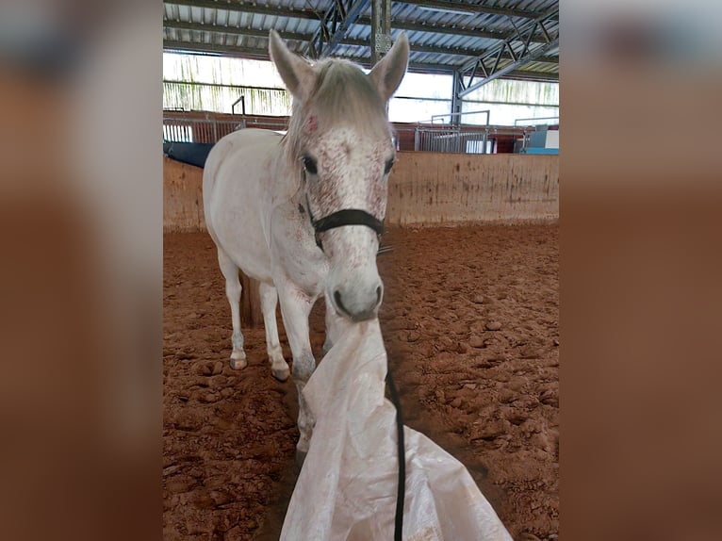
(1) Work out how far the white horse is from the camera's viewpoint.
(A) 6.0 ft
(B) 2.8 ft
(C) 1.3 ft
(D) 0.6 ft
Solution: (A) 6.0 ft
